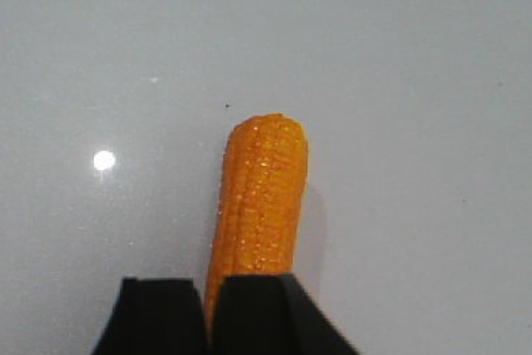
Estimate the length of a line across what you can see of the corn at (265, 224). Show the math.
True size ~ 3.9 cm
Opposite edges: (217, 218), (297, 229)
Apparent size = sqrt((297 - 217)**2 + (229 - 218)**2) = 81 px
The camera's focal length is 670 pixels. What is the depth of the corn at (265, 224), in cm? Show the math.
Distance from the camera = focal length * true size / apparent size = 670 * 3.9 / 81 = 32.3 cm
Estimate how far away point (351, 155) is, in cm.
38.2
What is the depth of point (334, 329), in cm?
9.7
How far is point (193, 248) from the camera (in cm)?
35.8
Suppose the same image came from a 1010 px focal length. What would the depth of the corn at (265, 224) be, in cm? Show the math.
Distance from the camera = focal length * true size / apparent size = 1010 * 3.9 / 81 = 48.6 cm
